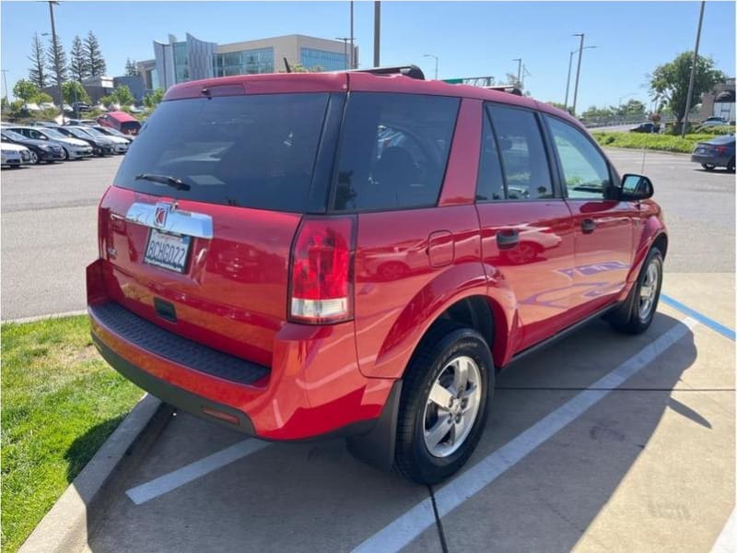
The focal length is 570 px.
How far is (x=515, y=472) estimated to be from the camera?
306 centimetres

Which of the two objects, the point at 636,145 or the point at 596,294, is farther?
the point at 636,145

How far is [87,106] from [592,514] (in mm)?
86043

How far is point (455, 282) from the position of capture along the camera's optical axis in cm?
260

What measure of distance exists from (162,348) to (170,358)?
4.3 inches

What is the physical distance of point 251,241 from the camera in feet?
7.35

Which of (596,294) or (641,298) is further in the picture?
(641,298)

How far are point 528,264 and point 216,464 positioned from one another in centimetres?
203

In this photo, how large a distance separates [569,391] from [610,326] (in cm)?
155

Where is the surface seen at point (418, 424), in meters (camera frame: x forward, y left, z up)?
(2.64, -0.23, -0.68)

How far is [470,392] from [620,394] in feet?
5.10

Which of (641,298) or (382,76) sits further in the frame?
(641,298)

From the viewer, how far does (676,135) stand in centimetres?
4225

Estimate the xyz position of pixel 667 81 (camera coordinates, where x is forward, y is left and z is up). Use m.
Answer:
(48.50, -25.38, 16.54)

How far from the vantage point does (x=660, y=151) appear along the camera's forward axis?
34469 mm

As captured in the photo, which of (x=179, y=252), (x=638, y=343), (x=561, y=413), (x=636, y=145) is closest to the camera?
(x=179, y=252)

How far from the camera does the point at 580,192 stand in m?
3.84

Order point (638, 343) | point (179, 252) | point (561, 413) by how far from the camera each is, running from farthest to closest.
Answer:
point (638, 343)
point (561, 413)
point (179, 252)

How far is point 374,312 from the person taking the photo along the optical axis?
2.28 meters

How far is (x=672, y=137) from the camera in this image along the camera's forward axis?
1419 inches

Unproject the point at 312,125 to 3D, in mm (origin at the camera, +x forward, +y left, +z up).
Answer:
(2322, 227, 612)

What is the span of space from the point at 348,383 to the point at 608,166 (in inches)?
120

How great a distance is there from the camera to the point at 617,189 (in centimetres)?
416
